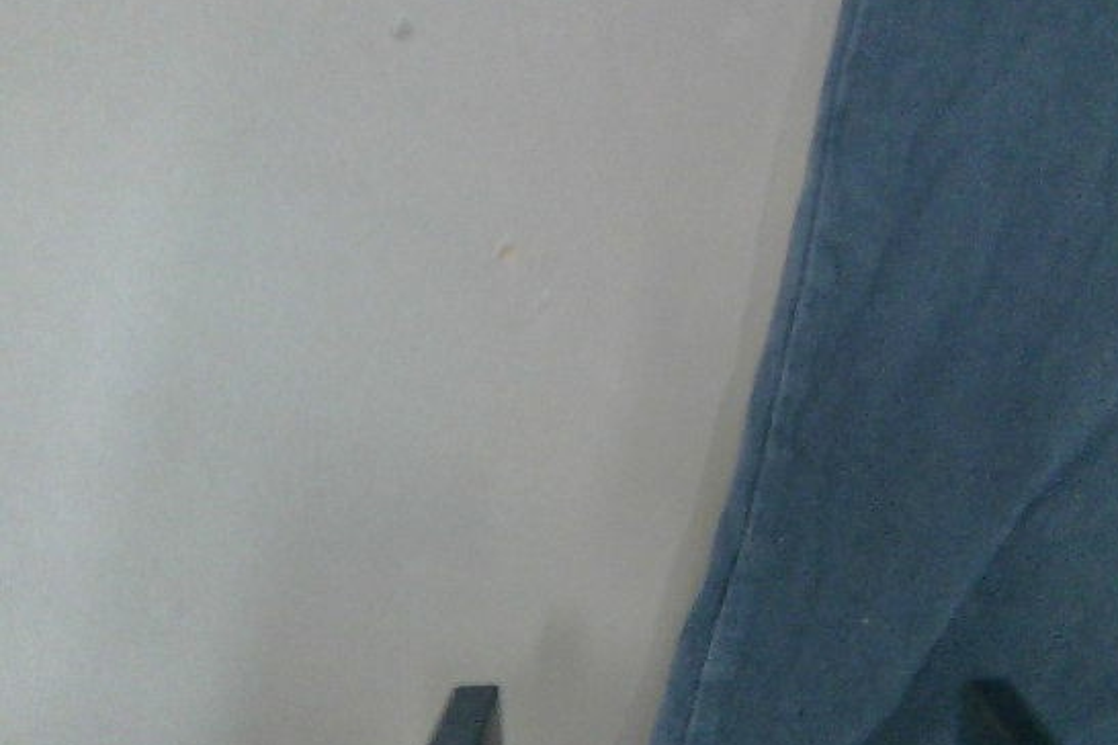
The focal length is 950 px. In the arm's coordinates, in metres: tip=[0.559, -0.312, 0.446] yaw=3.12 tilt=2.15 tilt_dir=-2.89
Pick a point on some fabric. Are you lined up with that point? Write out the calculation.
Fabric: pixel (1026, 467)
Going straight down, the gripper lands at: (734, 707)
Offset right in the image ≈ 0.087 m
Offset up in the image ≈ -0.016 m (measured parallel to the ground, though from here the point appears above the landing spot)
Image right, in the arm's axes = (cos(yaw), sin(yaw)) = (cos(3.12), sin(3.12)) = (-1.000, 0.022)
Image up, in the arm's axes = (-sin(yaw), cos(yaw)) = (-0.022, -1.000)
Move = offset right · image right + offset up · image up = 0.087 · (-1.000, 0.022) + (-0.016) · (-0.022, -1.000) = (-0.087, 0.018) m
Goal = tip + move = (0.559, -0.312) + (-0.087, 0.018) = (0.472, -0.294) m
Length of the move = √((-0.087)² + 0.018²) = 0.089 m
Lined up (within 0.02 m)? 0.089 ≥ 0.02, so no
